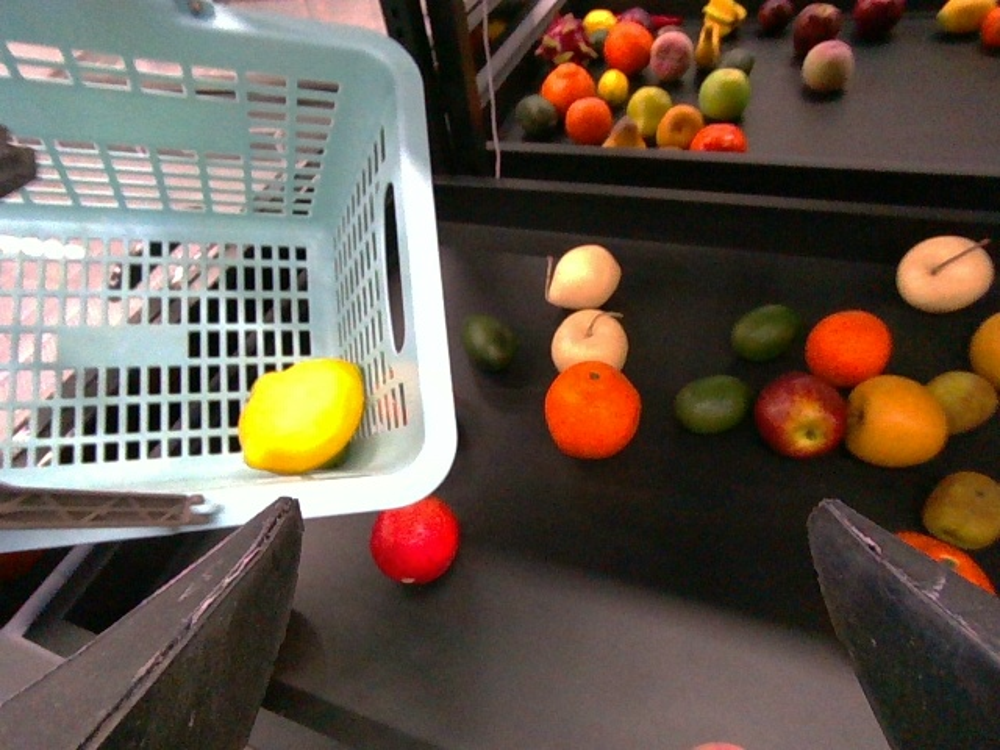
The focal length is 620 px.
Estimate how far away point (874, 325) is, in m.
0.609
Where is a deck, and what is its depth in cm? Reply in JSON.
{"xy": [627, 624], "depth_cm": 52.5}
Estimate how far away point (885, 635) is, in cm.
8.0
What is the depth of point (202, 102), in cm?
37.3
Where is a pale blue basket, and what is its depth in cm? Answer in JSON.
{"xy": [188, 189], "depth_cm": 44.8}
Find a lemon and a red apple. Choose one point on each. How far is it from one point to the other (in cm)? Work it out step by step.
Lemon: at (302, 413), depth ≈ 40.9 cm
Red apple: at (416, 541), depth ≈ 50.2 cm
Difference across the image ≈ 12.5 cm
Depth difference = 50.2 − 40.9 = 9.3 cm
Distance = √(difference across the image² + depth difference²) = √(12.5² + 9.3²) = 15.6 cm
